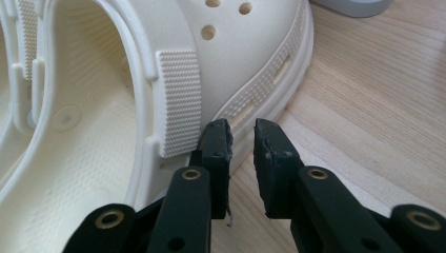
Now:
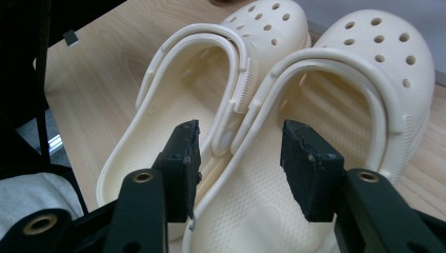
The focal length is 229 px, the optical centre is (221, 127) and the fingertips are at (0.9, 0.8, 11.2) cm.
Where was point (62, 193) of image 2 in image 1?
out of view
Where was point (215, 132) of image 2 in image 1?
[12, 110]
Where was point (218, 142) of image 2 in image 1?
[19, 121]
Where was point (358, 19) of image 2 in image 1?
out of view
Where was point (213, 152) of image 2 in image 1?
[20, 132]
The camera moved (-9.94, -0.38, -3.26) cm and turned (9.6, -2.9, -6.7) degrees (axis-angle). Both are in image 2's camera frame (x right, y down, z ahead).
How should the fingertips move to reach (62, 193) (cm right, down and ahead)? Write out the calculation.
Same point in image 1: out of view, so can't triangulate
Estimated depth: about 24.6 cm
Right of the camera: about -17.3 cm
Down from the camera: about 7.2 cm
From the fingertips = (right, down, depth) - fingertips = (-17.3, 7.2, 24.6) - (0.9, 0.8, 11.2) = (-18.2, 6.4, 13.4) cm
Would the fingertips close on that exact spot? no
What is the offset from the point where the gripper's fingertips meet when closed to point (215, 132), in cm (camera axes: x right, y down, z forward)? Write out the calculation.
Same point in image 1: (12, 110)
Lens distortion: small
Without the rotation = (12, 110) rotated by (-9.6, 2.9, 6.7) degrees = (35, 126)
Shift in x = 35 - 215 = -180 px
Pixels from centre = 35 - 221 = -186 px
Depth = (focal length * move right - pixels from centre * move ahead) / shift = (229 * (-9.94) - (-186) * (-3.26)) / (-180) = (-2276.26 - 606.36) / (-180) = -2882.62 / (-180) = 16.0 cm
Right of the camera = (x - centre x) * depth / focal length = (215 - 221) * 16.0 / 229 = -0.4 cm
Down from the camera = (y - centre y) * depth / focal length = (132 - 127) * 16.0 / 229 = 0.3 cm
From the fingertips = (right, down, depth) - fingertips = (-0.4, 0.3, 16.0) - (0.9, 0.8, 11.2) = (-1.3, -0.5, 4.8) cm
Would the fingertips close on that exact spot? no
